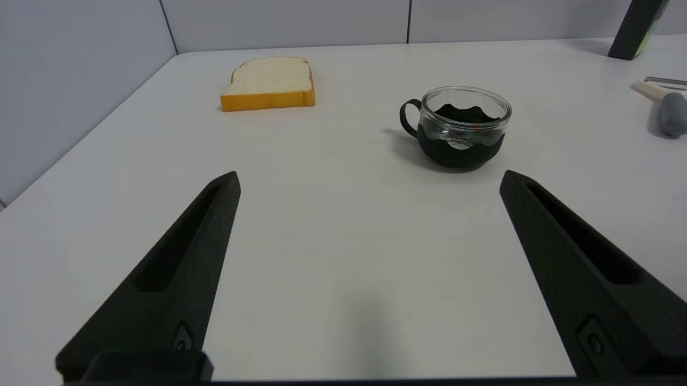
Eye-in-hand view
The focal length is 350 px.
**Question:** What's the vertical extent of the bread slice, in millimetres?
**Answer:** about 22 millimeters

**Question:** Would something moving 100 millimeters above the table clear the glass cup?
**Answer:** yes

